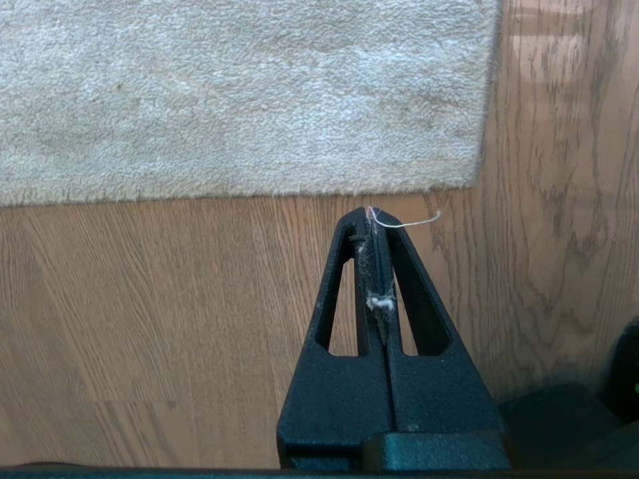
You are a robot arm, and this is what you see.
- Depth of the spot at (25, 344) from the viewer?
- I'd say 55.9 centimetres.
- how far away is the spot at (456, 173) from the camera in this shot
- Depth: 41.4 centimetres.
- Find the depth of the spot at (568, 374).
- It's 51.7 centimetres away.
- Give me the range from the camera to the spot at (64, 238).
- Close to 49.2 centimetres.
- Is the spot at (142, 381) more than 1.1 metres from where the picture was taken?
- nope
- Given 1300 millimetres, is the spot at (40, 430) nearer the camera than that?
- yep
